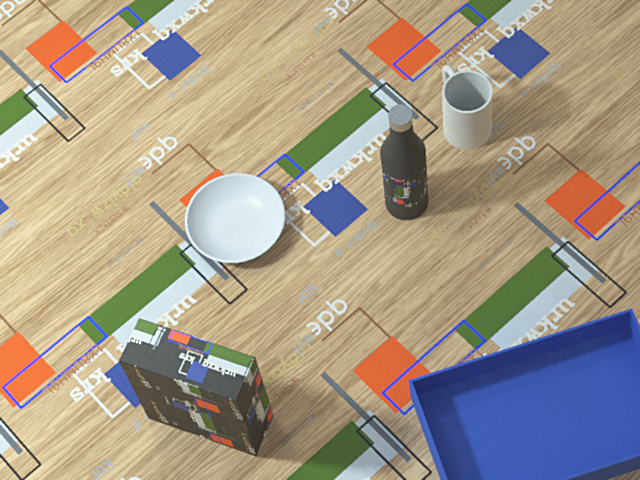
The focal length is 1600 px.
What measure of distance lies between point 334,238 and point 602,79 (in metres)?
0.449

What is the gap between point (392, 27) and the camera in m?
2.343

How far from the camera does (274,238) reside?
2.173m

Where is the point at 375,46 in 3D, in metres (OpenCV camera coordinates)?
(0.081, -0.281, 2.330)

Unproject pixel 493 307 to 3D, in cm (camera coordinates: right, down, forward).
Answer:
(23.0, 9.0, 212.9)

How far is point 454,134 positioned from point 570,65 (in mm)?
214

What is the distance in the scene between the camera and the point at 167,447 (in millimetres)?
2080

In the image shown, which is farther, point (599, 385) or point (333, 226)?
point (333, 226)

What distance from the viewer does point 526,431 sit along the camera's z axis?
204.5cm

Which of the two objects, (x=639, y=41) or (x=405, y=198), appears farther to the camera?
(x=639, y=41)

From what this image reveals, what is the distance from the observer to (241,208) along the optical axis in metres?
2.224

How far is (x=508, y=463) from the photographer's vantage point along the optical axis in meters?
2.028

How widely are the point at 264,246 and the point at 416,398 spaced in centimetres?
31.7

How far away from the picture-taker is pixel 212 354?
1915 millimetres

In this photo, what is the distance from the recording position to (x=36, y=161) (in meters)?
2.291

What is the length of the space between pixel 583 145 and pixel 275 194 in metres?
0.434
